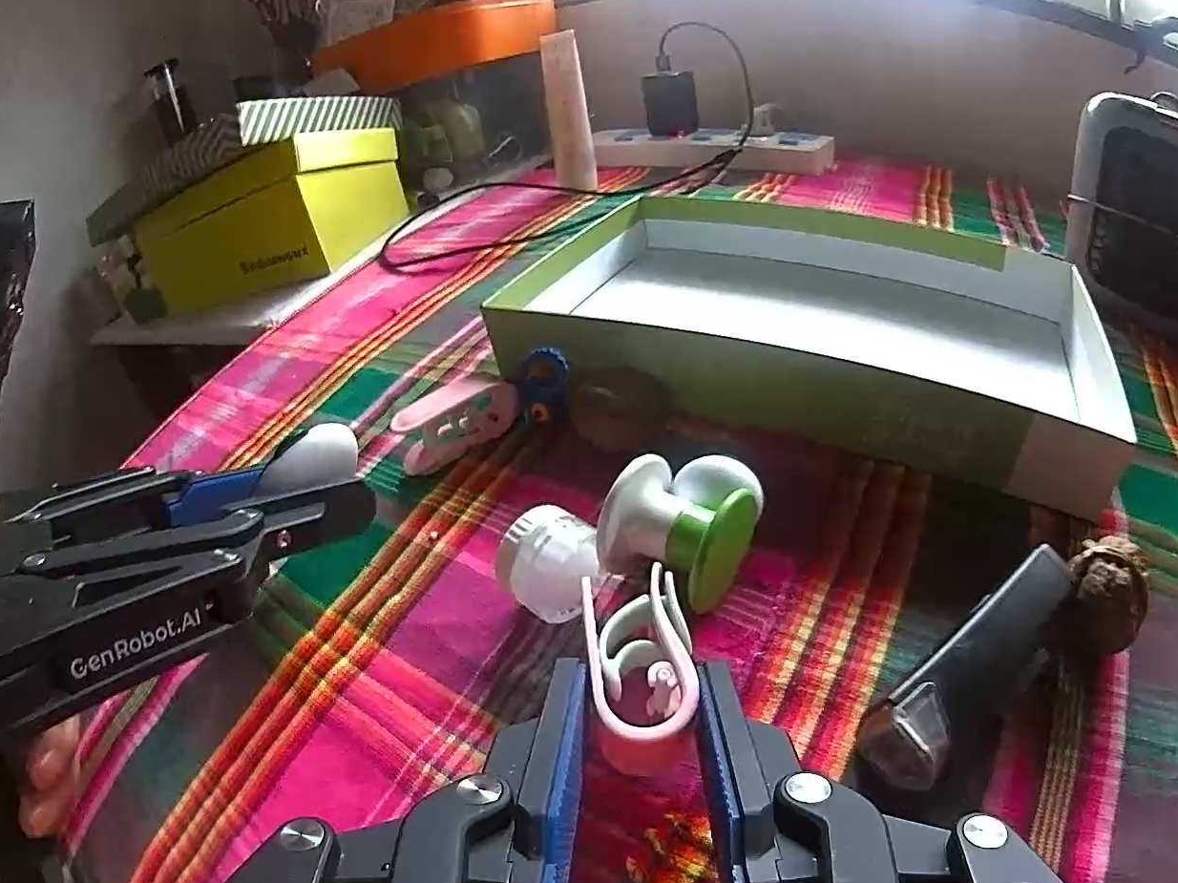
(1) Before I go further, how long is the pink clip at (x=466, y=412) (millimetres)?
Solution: I'd guess 40 millimetres.
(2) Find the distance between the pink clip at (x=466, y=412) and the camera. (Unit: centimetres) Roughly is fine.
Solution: I'd say 20 centimetres.
